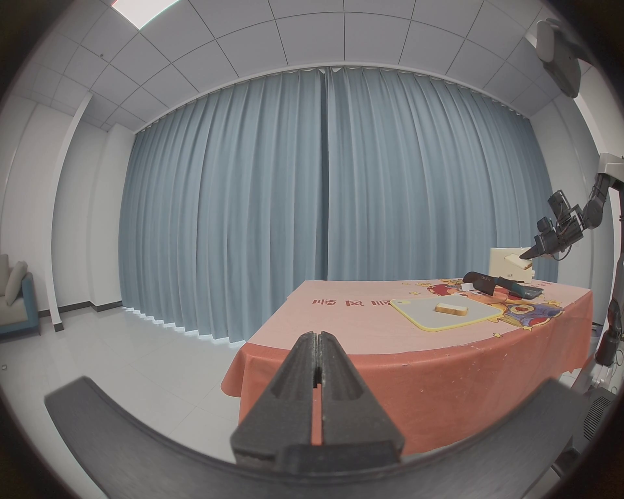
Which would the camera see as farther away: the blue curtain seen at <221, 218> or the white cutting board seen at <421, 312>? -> blue curtain
